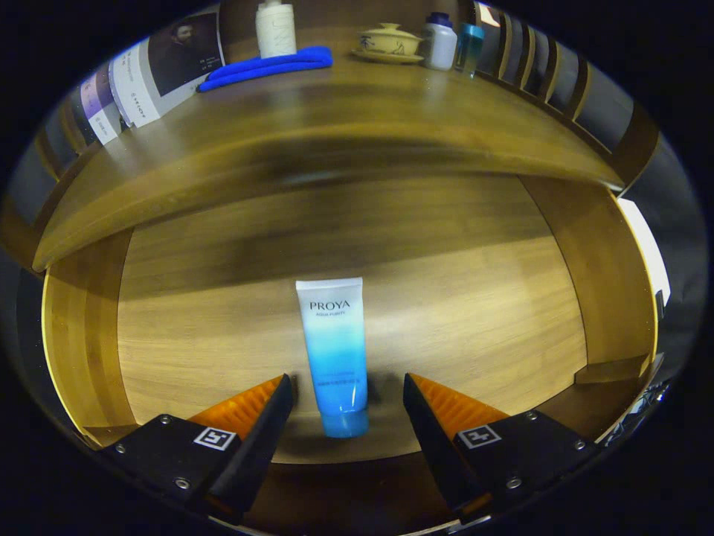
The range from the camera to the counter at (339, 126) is 3.7 in.
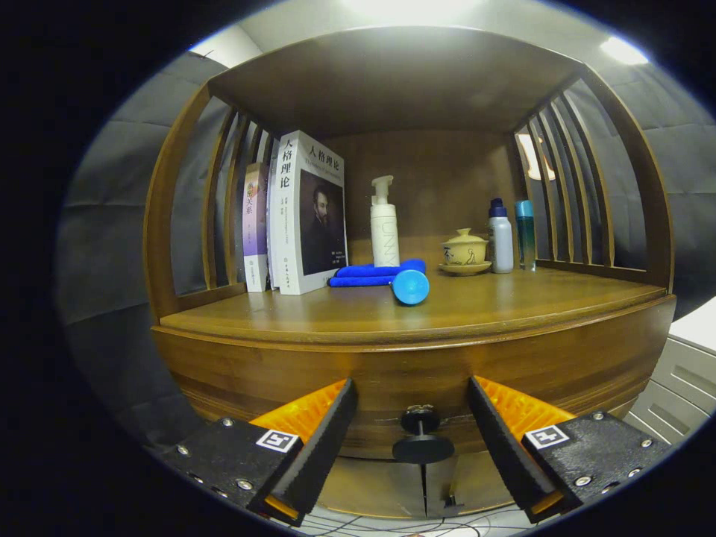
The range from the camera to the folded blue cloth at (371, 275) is 14.0 in.
